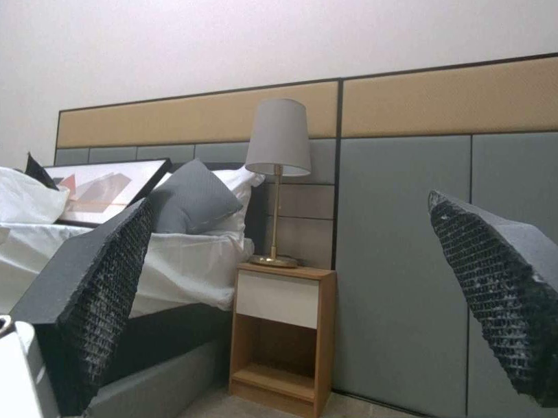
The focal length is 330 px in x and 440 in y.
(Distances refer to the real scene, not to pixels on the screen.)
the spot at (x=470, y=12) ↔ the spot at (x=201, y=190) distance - 1.30m
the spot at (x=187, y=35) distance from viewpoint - 2.04m
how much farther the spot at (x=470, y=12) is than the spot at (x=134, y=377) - 0.50m
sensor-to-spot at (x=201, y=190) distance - 1.36m
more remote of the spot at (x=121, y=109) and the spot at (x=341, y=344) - The spot at (x=121, y=109)
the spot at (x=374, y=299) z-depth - 1.43m
